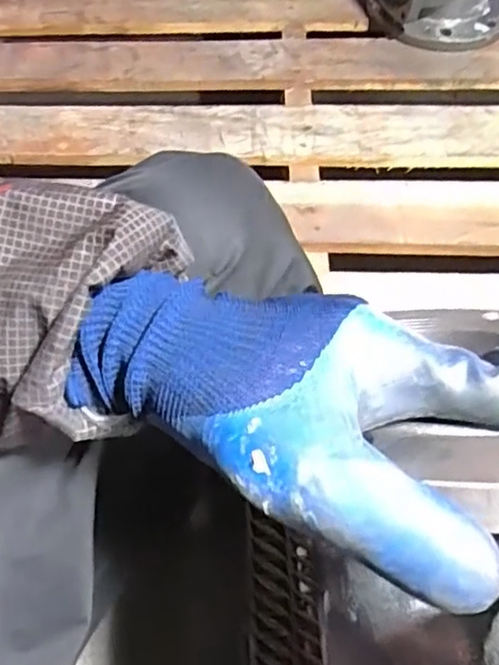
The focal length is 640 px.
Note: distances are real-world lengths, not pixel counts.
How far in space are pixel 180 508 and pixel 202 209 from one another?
446mm

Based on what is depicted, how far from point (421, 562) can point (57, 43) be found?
95.3 cm

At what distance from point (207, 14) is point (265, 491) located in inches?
35.27

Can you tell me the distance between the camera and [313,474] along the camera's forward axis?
19.0cm

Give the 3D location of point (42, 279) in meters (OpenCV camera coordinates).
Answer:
(-0.079, -0.020, 0.239)

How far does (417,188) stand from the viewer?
744mm

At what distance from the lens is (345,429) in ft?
0.647

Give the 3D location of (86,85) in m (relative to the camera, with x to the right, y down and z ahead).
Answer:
(-0.233, -0.353, 0.870)

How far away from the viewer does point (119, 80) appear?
0.870 m

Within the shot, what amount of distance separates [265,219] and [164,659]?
1.629ft

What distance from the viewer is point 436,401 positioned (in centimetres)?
21.6

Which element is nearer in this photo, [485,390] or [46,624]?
[485,390]

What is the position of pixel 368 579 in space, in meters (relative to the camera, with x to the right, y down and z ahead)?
(0.045, 0.092, 0.260)

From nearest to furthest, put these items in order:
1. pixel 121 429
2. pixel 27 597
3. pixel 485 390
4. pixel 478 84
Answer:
pixel 485 390 → pixel 121 429 → pixel 27 597 → pixel 478 84

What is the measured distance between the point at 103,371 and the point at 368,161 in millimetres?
631

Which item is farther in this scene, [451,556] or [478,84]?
[478,84]

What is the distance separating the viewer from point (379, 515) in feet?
0.608

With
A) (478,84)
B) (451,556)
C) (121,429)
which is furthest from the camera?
(478,84)

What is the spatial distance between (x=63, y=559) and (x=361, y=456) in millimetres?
206

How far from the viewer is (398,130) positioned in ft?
2.648

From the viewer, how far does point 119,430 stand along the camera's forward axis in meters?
0.270

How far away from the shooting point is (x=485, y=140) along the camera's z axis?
0.787 metres

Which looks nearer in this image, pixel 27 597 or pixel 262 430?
pixel 262 430
